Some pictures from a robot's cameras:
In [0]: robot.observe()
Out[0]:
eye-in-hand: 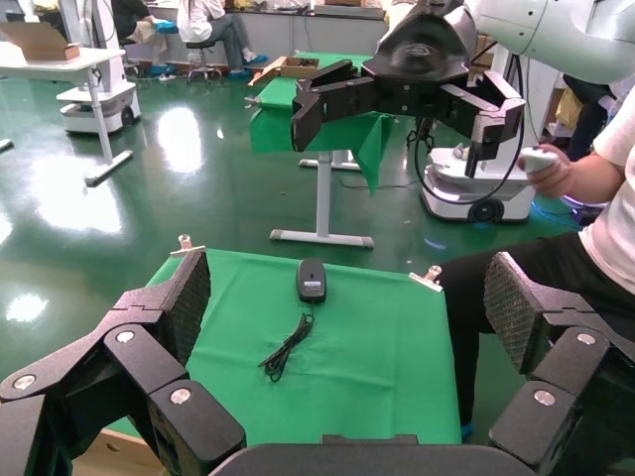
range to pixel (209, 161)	298 cm
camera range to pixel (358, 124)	157 cm
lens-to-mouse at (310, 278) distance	85 cm
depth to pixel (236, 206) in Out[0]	248 cm
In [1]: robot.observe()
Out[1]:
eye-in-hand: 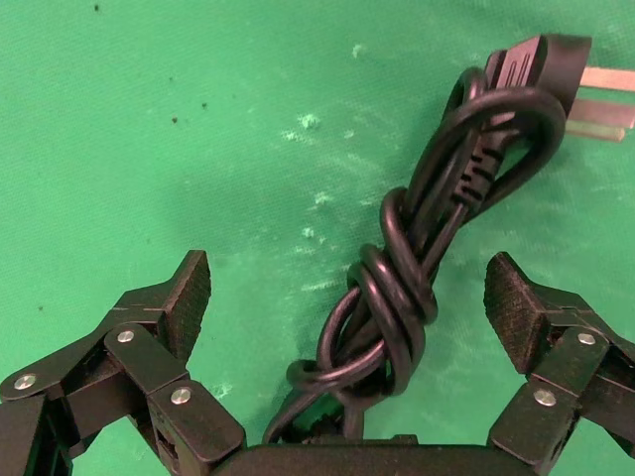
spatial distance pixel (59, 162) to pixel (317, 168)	11 cm
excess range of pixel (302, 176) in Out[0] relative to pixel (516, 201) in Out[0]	51 cm
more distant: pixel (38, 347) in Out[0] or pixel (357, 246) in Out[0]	pixel (357, 246) in Out[0]
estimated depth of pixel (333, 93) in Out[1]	17 cm
